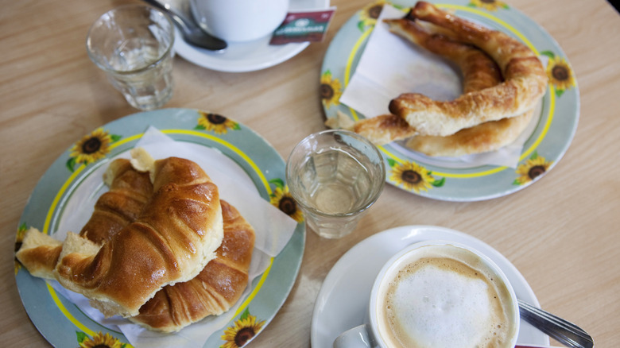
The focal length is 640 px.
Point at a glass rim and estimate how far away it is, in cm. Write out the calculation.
Position in the image: (357, 206)
Endpoints: (284, 170), (385, 180)
Size in the image = sqrt((385 - 284)^2 + (180 - 170)^2) = 101 px
Actual size ≈ 6.5 cm
Depth = focal length * actual size / size in the image = 640 * 6.5 / 101 = 41.2 cm
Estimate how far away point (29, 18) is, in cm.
54.9
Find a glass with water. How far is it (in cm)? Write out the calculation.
Position in the image: (335, 179)
Endpoints: (327, 237), (341, 129)
Size in the image = sqrt((341 - 327)^2 + (237 - 129)^2) = 109 px
Actual size ≈ 7.7 cm
Depth = focal length * actual size / size in the image = 640 * 7.7 / 109 = 45.2 cm
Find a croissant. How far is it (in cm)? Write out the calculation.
Position in the image: (149, 243)
Endpoints: (85, 295), (217, 189)
Size in the image = sqrt((217 - 85)^2 + (295 - 189)^2) = 169 px
Actual size ≈ 10.4 cm
Depth = focal length * actual size / size in the image = 640 * 10.4 / 169 = 39.4 cm
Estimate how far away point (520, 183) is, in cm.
46.1
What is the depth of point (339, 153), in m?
0.460
